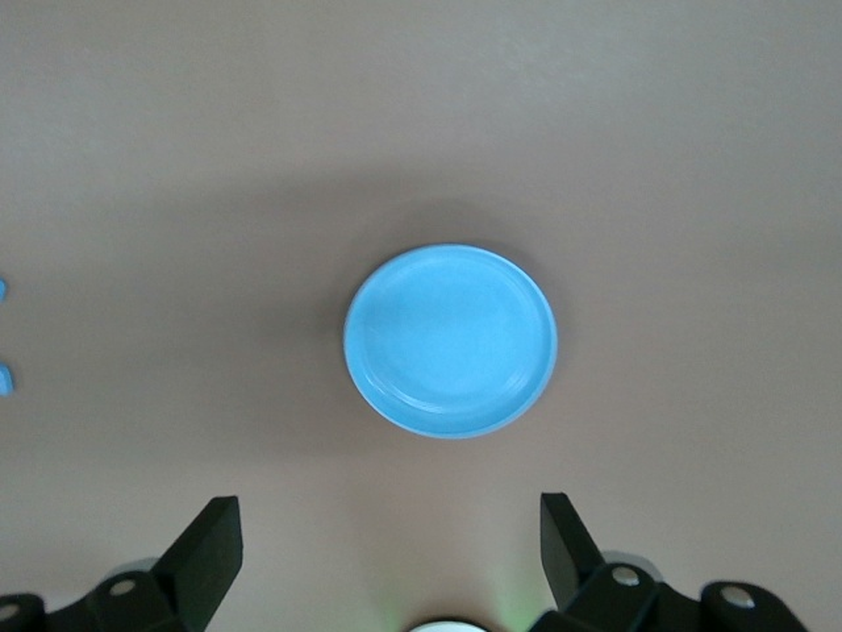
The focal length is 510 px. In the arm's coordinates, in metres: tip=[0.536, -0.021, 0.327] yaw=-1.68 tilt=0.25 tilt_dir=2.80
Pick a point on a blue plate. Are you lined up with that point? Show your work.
Blue plate: pixel (451, 339)
Going straight down, the gripper lands at: (428, 260)
Offset right in the picture ~ 0.023 m
Offset up in the picture ~ -0.080 m
Picture right, in the arm's axes = (cos(yaw), sin(yaw)) = (cos(-1.68), sin(-1.68)) = (-0.109, -0.994)
Picture up, in the arm's axes = (-sin(yaw), cos(yaw)) = (0.994, -0.109)
Move = offset right * picture right + offset up * picture up = 0.023 * (-0.109, -0.994) + (-0.080) * (0.994, -0.109) = (-0.082, -0.014) m
Goal = tip + move = (0.536, -0.021) + (-0.082, -0.014) = (0.454, -0.035) m
Distance to move = sqrt((-0.082)**2 + (-0.014)**2) = 0.083 m
Lined up (within 0.02 m)? 0.083 >= 0.02, so no
